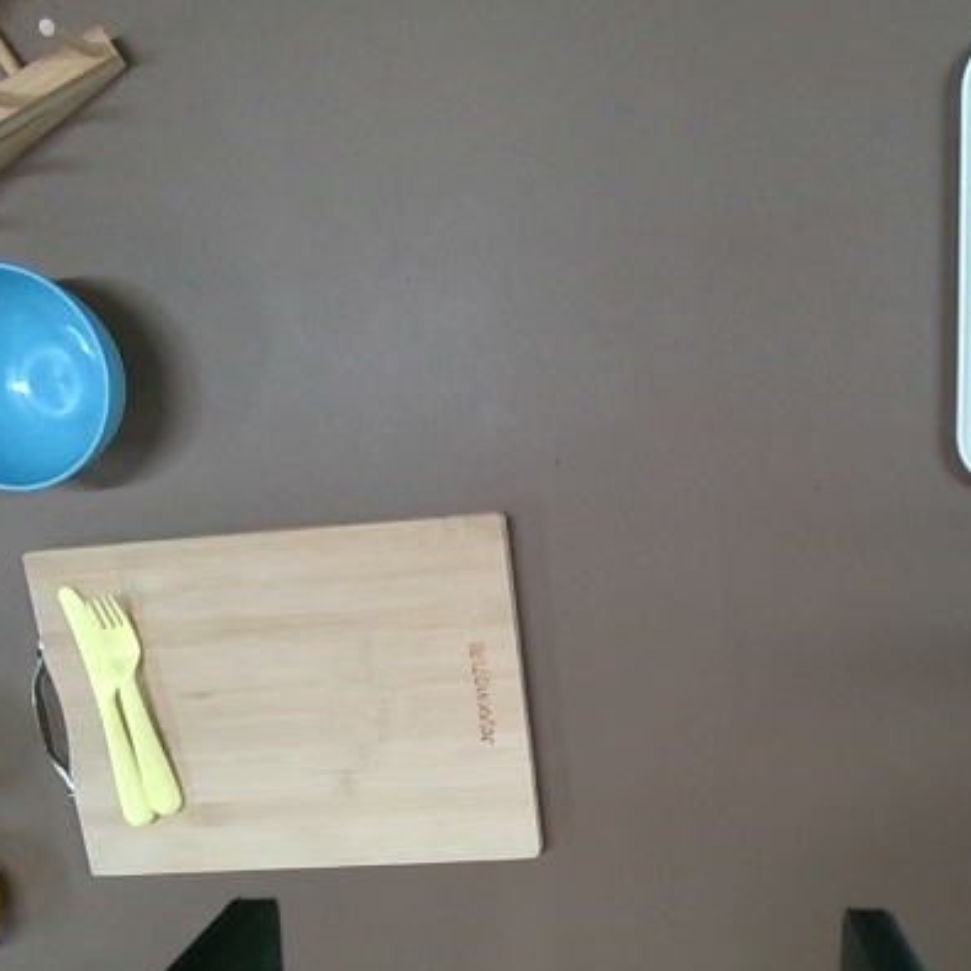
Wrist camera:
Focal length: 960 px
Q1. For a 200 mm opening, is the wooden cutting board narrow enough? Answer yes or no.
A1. no

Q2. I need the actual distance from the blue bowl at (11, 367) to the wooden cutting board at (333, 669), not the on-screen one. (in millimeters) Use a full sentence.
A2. The straight-line distance between the blue bowl at (11, 367) and the wooden cutting board at (333, 669) is 282 mm.

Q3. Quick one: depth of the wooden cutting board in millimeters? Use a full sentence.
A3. From the viewpoint of this photo, the wooden cutting board is 639 mm away.

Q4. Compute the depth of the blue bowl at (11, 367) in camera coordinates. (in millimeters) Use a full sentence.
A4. The camera is separated from the blue bowl at (11, 367) by 609 mm.

